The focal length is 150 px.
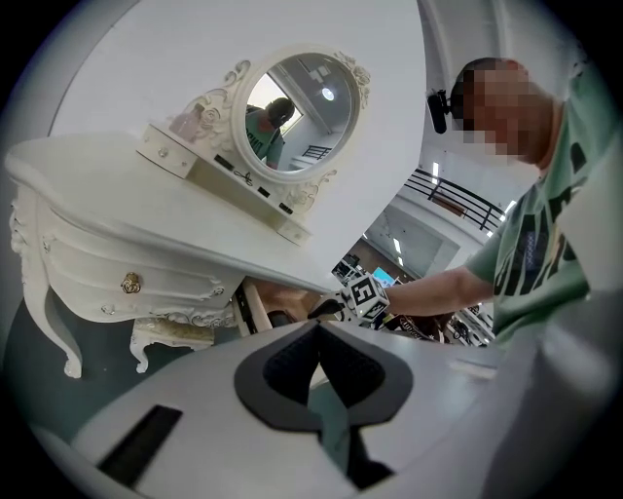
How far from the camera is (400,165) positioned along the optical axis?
102.5 cm

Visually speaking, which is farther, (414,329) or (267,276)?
(414,329)

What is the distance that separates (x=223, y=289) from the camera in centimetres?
27.4

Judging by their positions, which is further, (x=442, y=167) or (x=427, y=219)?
(x=442, y=167)

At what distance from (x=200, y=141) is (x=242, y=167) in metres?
0.17

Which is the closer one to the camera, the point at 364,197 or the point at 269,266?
the point at 269,266

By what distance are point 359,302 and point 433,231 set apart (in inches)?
128.02

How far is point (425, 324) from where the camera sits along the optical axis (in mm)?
844

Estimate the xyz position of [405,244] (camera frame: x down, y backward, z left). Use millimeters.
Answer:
(-136, -4560, -3105)

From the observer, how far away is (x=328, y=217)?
903 mm

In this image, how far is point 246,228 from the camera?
0.41m

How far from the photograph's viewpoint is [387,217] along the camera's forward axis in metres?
4.28

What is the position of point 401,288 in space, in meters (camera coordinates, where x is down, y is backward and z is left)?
(0.107, -0.344, -0.227)

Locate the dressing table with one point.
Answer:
[146,195]

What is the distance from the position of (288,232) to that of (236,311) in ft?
1.32

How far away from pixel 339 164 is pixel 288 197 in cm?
32.1

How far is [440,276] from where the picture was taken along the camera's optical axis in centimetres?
30.0

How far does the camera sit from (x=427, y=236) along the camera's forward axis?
3105 millimetres
